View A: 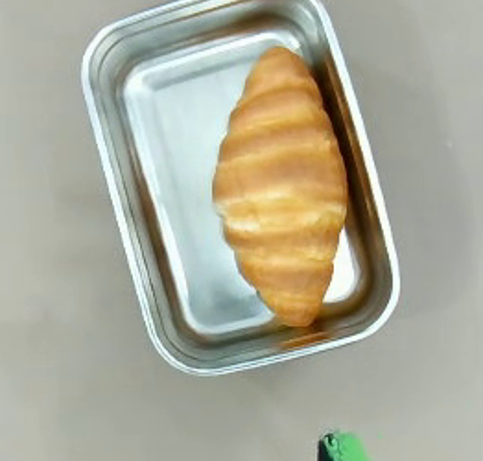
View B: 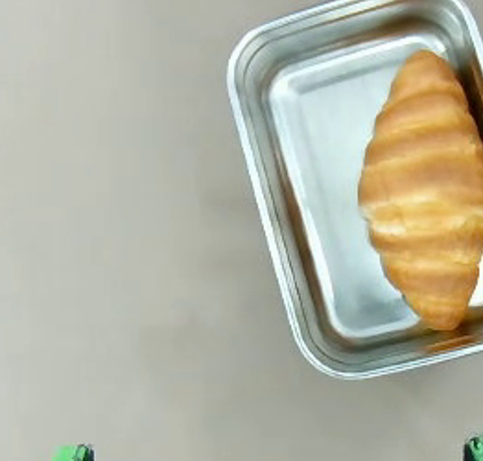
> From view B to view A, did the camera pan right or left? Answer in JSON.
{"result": "right"}
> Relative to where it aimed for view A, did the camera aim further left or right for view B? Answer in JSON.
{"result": "left"}
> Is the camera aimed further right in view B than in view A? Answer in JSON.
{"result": "no"}
